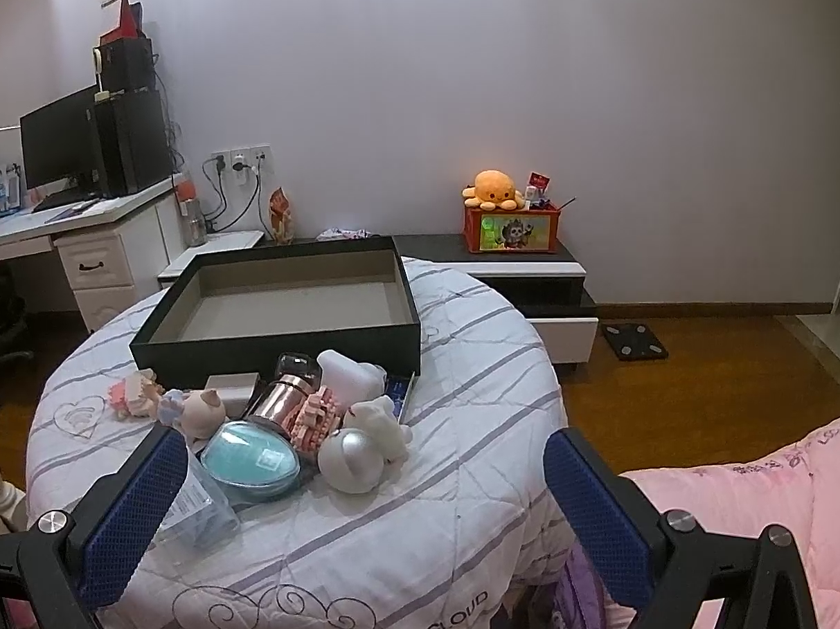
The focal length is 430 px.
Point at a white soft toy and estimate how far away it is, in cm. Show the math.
Pixel: (372, 416)
Endpoints: (357, 403), (407, 445)
Apparent size = √((407 − 357)² + (445 − 403)²) = 65 px
True size ≈ 4.7 cm
Depth = focal length × true size / apparent size = 430 × 4.7 / 65 = 31.1 cm
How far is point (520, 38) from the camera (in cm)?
124.4
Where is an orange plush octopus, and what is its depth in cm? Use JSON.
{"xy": [492, 191], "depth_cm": 134.6}
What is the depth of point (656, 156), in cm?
137.8
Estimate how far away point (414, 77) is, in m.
1.365
